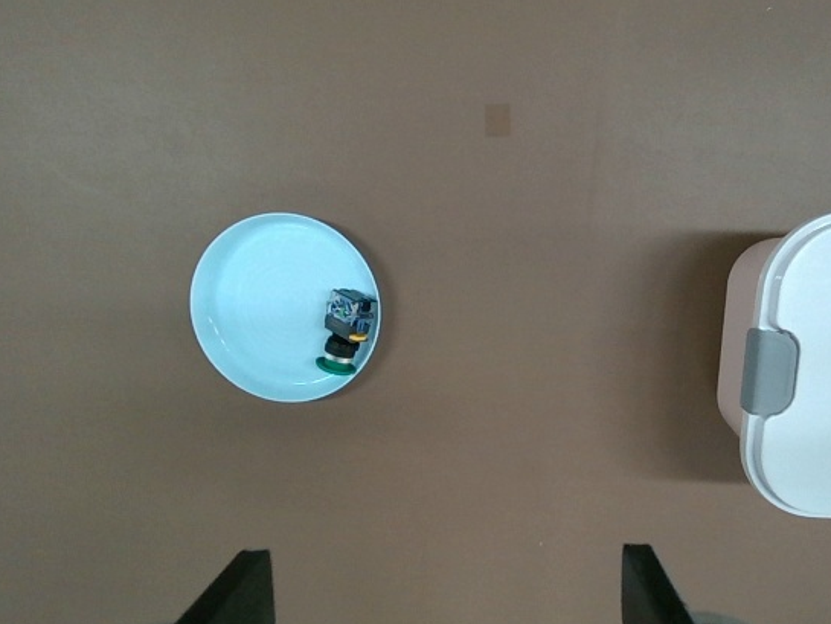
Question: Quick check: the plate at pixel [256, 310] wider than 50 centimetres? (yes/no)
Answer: No.

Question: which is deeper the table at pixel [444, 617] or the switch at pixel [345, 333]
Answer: I'd go with the table.

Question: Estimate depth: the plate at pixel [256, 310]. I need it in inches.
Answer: Somewhere near 23.1 inches.

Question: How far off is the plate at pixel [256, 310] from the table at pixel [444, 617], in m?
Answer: 0.386 metres

